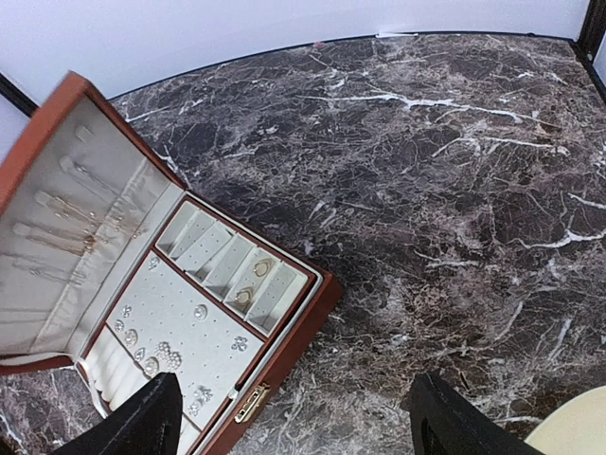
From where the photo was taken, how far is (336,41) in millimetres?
460

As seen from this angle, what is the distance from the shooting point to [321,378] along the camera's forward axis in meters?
0.258

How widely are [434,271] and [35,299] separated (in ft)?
1.155

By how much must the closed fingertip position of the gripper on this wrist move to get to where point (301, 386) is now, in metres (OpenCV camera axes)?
(0.006, 0.086, 0.167)

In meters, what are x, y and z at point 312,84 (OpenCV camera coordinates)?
(0.025, -0.190, 0.402)

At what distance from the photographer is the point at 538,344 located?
0.691 feet

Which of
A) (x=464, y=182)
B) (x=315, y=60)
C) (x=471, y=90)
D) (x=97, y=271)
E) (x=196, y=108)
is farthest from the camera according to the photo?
(x=196, y=108)

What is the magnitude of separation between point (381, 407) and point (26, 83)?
0.934 meters

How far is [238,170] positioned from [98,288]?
20.6 centimetres

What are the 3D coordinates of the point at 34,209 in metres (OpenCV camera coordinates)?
(-0.191, -0.014, 0.186)

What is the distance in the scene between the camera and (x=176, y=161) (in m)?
0.419

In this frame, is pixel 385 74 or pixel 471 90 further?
pixel 385 74

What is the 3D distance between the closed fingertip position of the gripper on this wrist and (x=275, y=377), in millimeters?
161

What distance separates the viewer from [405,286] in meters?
0.269

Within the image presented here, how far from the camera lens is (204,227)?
282mm

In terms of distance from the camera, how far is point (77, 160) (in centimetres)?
20.0

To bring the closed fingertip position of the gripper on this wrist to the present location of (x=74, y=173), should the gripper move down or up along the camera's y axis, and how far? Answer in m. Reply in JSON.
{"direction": "up", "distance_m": 0.093}

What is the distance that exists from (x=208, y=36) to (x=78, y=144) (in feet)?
1.250

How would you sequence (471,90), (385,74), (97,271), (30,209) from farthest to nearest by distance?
(385,74) > (471,90) > (97,271) > (30,209)

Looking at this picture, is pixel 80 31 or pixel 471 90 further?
pixel 80 31

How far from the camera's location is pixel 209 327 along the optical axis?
240mm

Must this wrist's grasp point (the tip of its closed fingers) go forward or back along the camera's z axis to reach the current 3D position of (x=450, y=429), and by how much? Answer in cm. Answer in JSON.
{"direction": "back", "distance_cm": 2.6}

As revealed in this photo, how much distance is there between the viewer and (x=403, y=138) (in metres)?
0.329

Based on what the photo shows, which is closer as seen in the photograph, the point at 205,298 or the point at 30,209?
the point at 30,209

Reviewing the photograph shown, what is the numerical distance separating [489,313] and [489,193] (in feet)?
0.380

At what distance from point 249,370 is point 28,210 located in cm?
20.1

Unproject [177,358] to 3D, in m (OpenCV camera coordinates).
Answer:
(-0.094, 0.105, 0.236)
